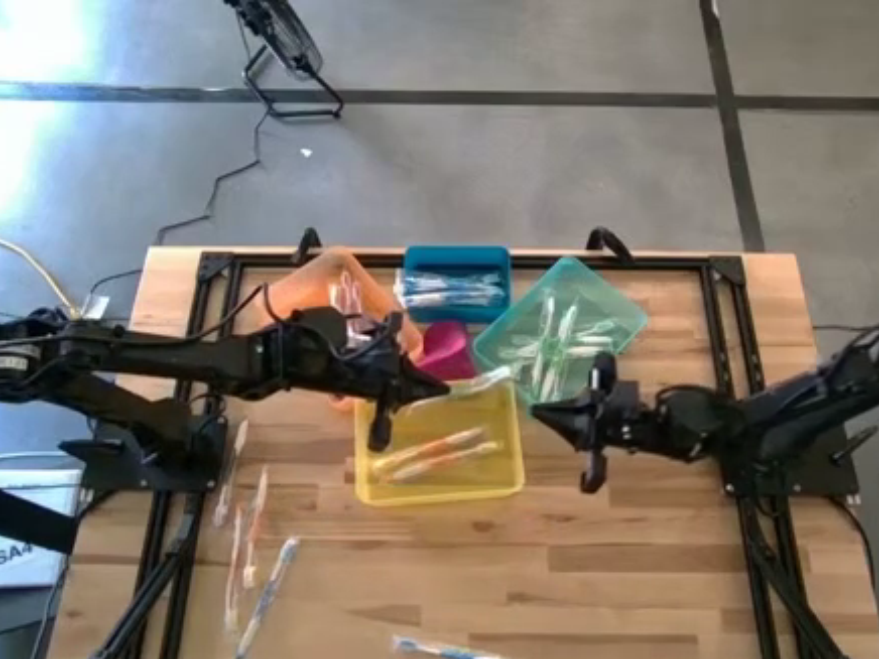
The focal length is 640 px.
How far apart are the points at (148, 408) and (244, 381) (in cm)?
21.2
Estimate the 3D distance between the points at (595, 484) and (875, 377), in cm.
32.7
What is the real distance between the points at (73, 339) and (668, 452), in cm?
70.4
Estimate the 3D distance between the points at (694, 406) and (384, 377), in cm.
36.6
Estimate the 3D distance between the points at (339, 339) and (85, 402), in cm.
32.7
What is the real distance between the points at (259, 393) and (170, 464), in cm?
27.4
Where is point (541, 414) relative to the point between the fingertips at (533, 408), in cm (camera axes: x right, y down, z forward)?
1.0, 0.7, -0.8
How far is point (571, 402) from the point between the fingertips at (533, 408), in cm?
5.0
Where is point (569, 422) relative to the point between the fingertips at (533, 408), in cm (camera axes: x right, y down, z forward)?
4.4, 1.7, -2.0
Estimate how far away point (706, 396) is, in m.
0.757
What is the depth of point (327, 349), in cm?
72.2
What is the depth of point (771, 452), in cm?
90.0
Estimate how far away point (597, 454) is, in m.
0.781
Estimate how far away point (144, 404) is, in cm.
87.0
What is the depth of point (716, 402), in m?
0.757
